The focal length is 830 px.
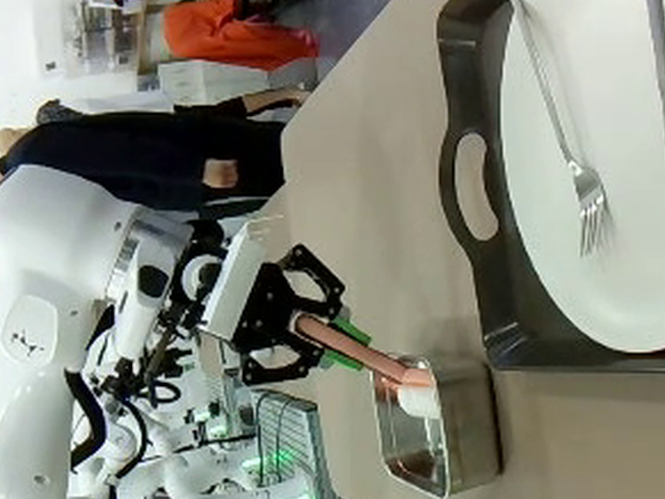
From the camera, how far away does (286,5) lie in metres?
4.604

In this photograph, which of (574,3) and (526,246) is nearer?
(574,3)

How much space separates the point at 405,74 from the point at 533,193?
30.4cm

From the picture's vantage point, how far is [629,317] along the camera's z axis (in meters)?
0.461

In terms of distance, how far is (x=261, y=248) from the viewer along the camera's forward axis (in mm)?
632

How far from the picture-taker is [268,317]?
70.2 centimetres

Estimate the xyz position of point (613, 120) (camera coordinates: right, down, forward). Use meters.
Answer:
(0.163, -0.080, 0.468)

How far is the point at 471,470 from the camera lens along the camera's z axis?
67.0cm

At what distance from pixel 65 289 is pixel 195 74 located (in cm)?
452.1

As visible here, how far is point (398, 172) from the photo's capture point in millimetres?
864

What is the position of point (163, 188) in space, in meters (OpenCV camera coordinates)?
(-0.516, -0.192, 2.503)

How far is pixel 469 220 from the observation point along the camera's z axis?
705 millimetres

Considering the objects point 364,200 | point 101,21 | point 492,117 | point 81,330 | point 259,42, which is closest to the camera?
point 492,117

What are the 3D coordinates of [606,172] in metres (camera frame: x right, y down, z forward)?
(0.164, -0.049, 0.483)

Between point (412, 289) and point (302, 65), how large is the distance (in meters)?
3.634

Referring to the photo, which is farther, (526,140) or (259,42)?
(259,42)

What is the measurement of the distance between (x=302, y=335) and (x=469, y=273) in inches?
6.17

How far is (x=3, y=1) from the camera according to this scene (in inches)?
195.89

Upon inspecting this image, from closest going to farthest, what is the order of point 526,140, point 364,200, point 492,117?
point 526,140 → point 492,117 → point 364,200

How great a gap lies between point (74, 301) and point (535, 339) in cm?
38.4

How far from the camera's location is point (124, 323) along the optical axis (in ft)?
2.158

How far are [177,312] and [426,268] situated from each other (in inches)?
10.80

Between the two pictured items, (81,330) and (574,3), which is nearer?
(574,3)
